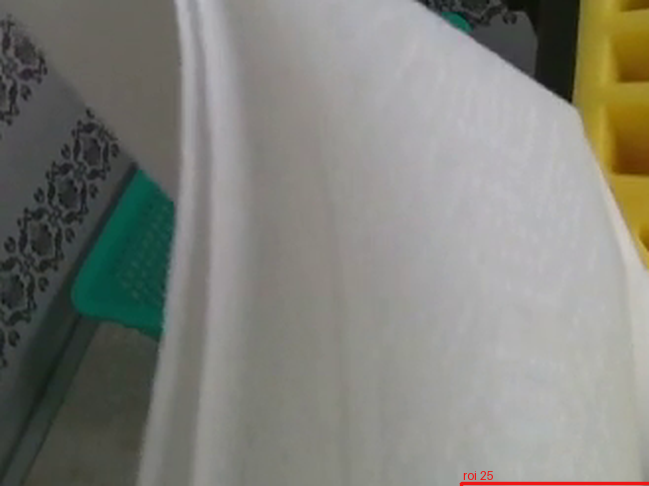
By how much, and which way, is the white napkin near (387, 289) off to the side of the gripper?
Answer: Right by 1.0 cm
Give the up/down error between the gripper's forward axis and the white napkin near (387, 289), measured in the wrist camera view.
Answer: Up by 3.5 cm
